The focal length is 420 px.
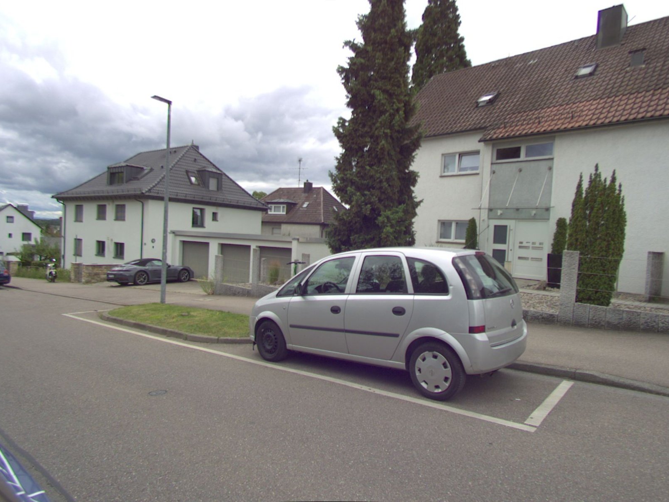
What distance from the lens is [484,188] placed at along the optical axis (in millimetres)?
15534

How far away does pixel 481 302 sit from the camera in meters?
4.18

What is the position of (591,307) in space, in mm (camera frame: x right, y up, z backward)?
(4720, -1007, -7674)

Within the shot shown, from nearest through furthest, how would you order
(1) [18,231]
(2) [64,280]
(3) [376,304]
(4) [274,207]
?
(3) [376,304], (2) [64,280], (4) [274,207], (1) [18,231]

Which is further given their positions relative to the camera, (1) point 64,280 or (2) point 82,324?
(1) point 64,280

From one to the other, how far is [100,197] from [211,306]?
24494 millimetres

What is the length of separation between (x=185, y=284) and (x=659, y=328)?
20.9 metres

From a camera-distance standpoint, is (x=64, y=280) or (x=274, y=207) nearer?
(x=64, y=280)

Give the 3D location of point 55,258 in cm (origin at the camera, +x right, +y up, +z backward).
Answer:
(-2749, -69, -4108)

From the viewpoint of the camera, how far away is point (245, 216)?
35620mm

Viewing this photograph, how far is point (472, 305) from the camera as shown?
415cm

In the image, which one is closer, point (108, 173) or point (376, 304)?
point (376, 304)

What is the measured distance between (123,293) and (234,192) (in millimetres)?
17754

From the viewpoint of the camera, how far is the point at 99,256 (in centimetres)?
3333

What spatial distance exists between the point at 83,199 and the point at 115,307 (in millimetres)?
23930

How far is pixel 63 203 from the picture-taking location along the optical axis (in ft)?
116

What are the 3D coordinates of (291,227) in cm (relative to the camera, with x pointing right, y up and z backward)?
(-453, 243, -4375)

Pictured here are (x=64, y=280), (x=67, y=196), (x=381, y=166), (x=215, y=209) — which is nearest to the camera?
(x=381, y=166)

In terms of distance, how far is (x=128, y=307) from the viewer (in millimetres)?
13616

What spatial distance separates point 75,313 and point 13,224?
70.4m

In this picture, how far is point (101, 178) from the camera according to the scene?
37.7 m

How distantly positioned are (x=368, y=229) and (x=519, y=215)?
575 cm

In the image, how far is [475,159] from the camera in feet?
55.6
